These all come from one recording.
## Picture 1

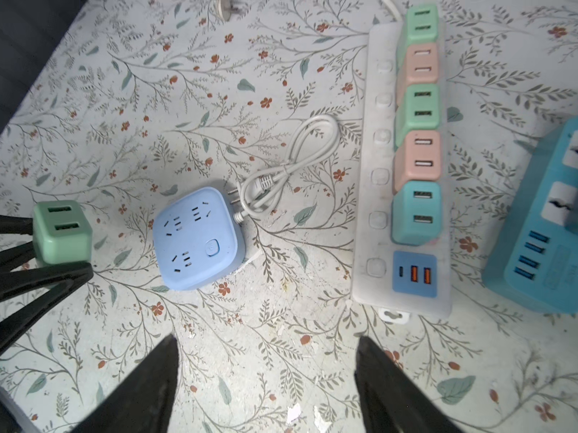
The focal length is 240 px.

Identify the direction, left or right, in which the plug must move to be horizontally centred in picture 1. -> right
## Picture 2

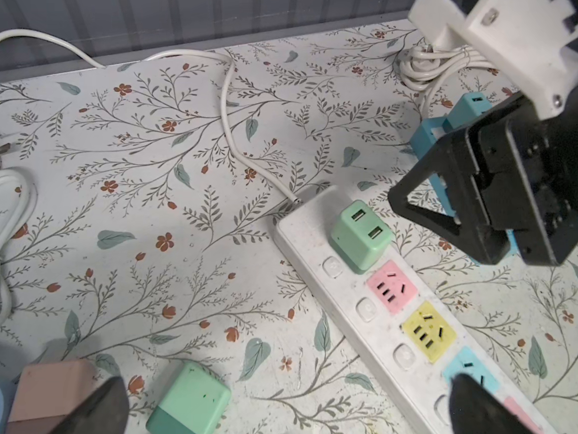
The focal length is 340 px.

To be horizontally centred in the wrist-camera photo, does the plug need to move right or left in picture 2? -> right
